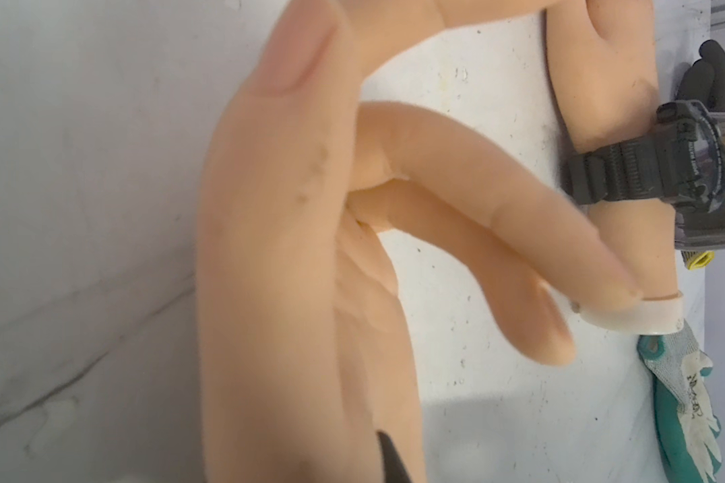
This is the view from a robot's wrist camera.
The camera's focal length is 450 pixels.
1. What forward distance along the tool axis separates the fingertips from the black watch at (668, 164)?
13.9 cm
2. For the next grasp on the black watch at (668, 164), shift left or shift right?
right
